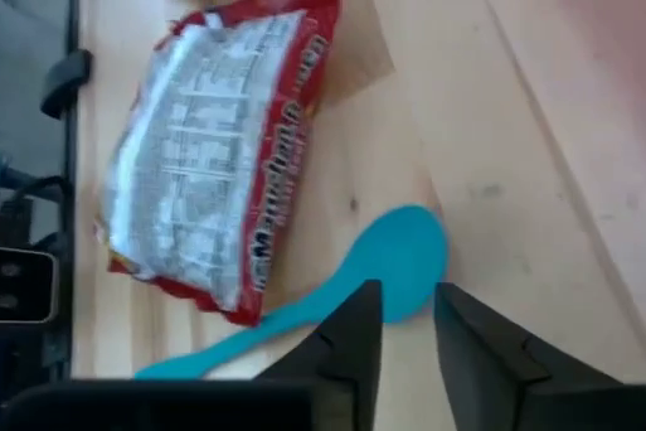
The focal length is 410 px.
Suppose a bug flipped the camera feed horizontally. Would the red ramen packet at (202, 177) then show up to the right or left of the teal spoon at (398, 252)? right
Would sliding the red ramen packet at (202, 177) leftward in the image start closing the horizontal gap to the teal spoon at (398, 252)? no
